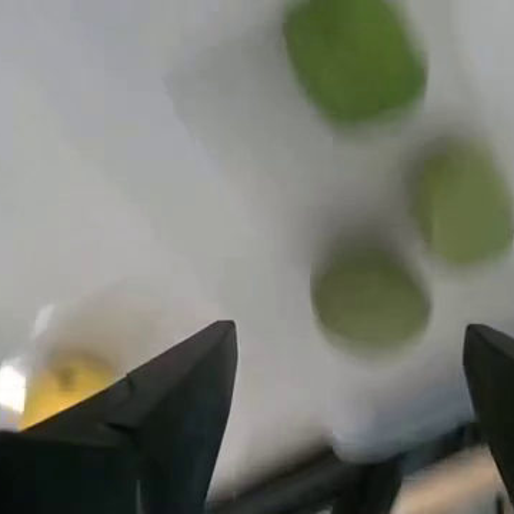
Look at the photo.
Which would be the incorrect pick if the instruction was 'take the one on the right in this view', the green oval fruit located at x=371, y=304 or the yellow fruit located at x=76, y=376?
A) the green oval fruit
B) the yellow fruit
B
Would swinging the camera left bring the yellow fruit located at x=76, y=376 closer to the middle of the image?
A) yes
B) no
A
